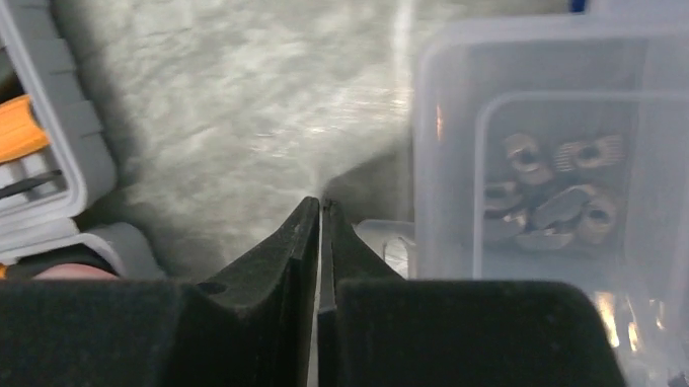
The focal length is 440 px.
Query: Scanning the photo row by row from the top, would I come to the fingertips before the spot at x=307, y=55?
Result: No
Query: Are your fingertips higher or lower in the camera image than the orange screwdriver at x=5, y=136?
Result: Lower
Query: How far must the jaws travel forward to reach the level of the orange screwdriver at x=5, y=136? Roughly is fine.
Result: ~3 centimetres
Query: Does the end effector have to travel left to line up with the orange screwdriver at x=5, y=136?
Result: Yes
